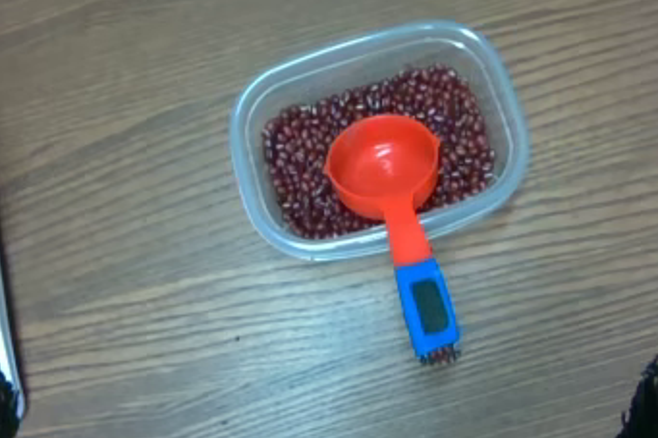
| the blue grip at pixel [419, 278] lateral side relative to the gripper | right |
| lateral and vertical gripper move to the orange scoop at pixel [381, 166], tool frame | 31 mm to the right and 79 mm down |
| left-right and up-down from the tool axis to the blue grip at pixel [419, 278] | 44 mm to the right and 98 mm down |
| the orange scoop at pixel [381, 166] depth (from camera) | 381 mm |
